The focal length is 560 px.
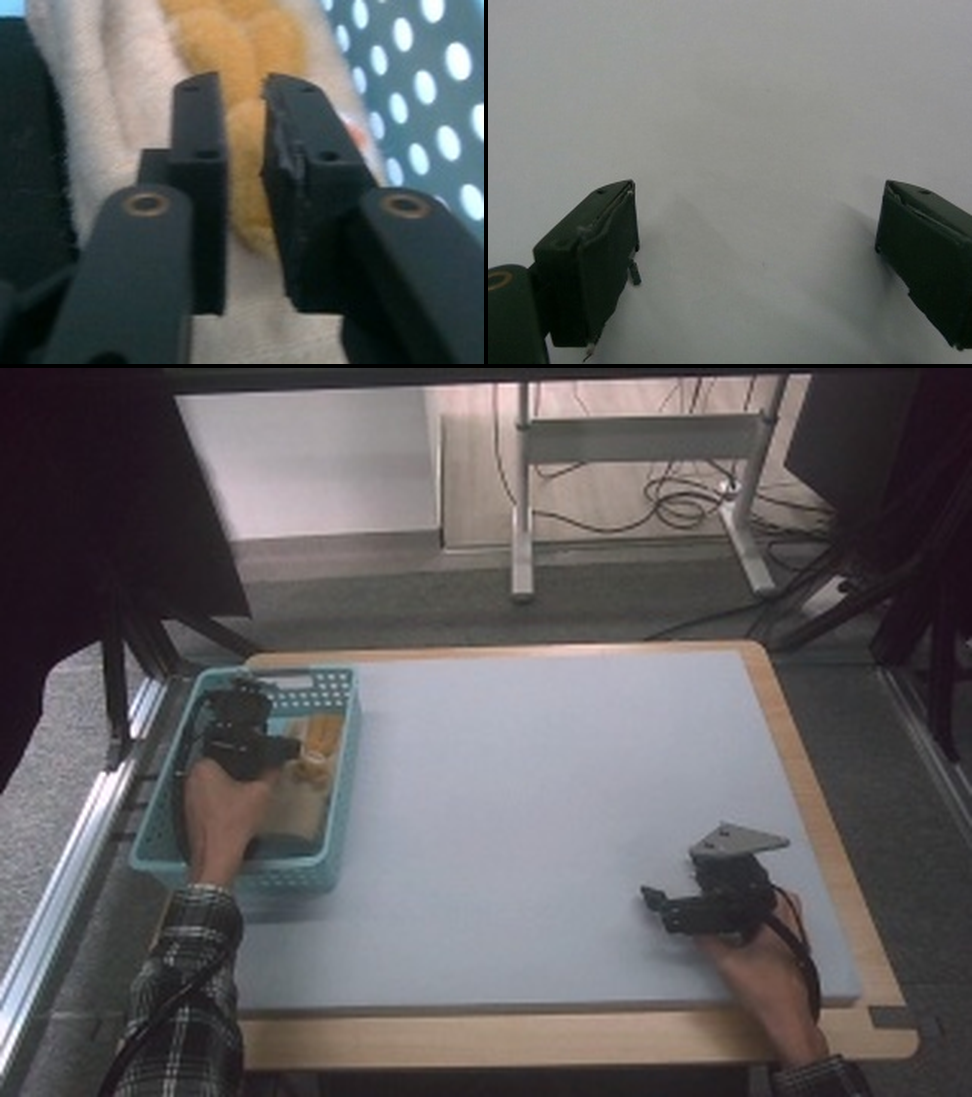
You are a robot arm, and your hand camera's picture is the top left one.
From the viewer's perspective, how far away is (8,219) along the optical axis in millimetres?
143

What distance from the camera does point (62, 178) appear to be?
0.495 ft

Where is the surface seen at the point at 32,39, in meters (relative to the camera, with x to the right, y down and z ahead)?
(-0.063, -0.042, 0.160)

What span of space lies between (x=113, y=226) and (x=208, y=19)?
0.080 metres

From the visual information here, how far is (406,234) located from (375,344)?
16 mm

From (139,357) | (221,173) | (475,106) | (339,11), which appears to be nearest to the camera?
(139,357)

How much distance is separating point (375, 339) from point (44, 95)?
118 mm

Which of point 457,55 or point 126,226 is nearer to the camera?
point 126,226

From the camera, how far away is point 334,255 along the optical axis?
0.275 ft

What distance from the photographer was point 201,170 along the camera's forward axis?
0.258 feet

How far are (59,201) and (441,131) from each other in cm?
10.1

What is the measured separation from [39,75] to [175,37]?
0.163 feet

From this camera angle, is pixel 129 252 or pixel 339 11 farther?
pixel 339 11

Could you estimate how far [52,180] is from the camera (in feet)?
0.486

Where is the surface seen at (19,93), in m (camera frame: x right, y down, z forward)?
(-0.064, -0.025, 0.154)

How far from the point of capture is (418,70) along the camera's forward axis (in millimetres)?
144

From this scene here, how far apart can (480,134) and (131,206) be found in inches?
3.53

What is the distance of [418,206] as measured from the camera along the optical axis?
0.077m

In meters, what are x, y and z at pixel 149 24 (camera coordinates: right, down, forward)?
(-0.023, -0.039, 0.134)

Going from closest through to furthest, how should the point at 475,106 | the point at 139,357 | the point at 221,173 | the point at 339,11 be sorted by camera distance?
1. the point at 139,357
2. the point at 221,173
3. the point at 475,106
4. the point at 339,11

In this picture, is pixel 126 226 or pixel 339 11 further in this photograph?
pixel 339 11

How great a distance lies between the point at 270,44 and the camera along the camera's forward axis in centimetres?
14.7

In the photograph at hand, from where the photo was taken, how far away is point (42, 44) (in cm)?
15.7
